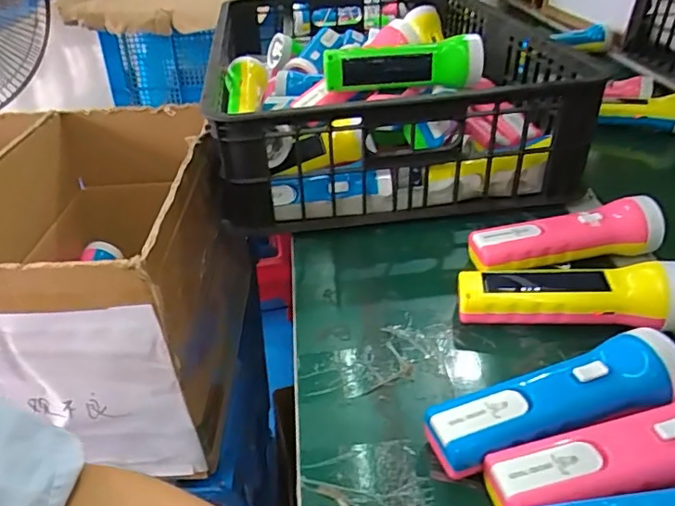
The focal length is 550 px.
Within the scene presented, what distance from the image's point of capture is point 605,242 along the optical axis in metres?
0.494

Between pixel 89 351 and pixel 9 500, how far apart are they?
0.224 metres

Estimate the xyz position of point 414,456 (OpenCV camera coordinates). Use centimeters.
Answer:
(5.0, 13.2, 35.7)

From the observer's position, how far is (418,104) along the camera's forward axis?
19.69 inches

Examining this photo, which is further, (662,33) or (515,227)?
(662,33)

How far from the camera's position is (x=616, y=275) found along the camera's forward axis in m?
0.431

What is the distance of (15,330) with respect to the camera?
425 mm

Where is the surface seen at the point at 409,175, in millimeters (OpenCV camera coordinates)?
(77, -84, 596)

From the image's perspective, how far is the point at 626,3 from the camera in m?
1.247

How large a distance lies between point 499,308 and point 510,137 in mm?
298

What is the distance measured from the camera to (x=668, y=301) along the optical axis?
410 millimetres

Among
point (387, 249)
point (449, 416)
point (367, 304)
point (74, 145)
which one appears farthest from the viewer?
point (74, 145)

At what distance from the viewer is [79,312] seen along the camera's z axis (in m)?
0.416

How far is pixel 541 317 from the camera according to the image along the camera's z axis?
0.432 m

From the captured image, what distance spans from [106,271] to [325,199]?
0.243 m

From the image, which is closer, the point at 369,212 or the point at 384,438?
the point at 384,438

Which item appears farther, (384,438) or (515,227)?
(515,227)

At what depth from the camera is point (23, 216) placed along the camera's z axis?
2.113ft

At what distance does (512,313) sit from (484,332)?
0.027 metres

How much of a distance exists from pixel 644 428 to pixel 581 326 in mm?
122

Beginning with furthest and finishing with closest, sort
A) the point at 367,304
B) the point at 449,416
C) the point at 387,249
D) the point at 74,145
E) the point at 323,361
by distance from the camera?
1. the point at 74,145
2. the point at 387,249
3. the point at 367,304
4. the point at 323,361
5. the point at 449,416

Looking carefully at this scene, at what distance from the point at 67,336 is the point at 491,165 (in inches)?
16.75

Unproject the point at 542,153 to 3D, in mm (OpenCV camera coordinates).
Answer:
(207, -101, 562)
